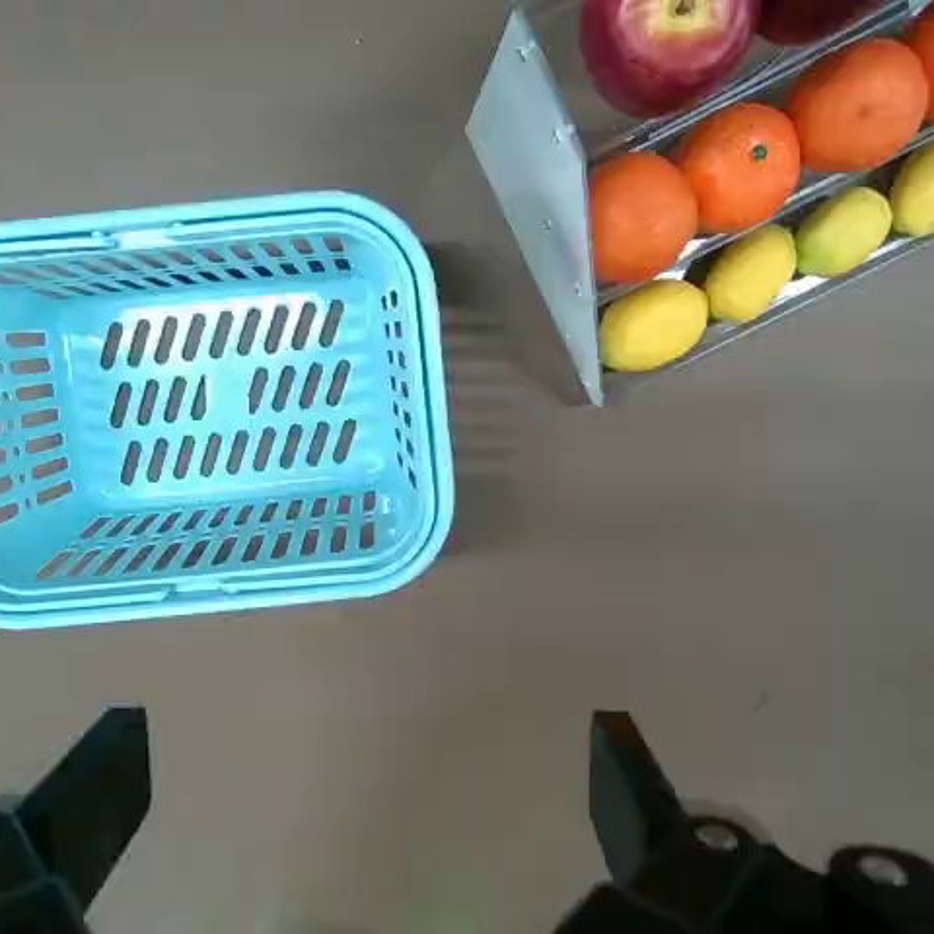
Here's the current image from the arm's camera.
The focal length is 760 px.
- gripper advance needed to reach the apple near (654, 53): 0.211 m
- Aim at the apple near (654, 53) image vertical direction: Up
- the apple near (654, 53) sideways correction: 0.113 m to the right
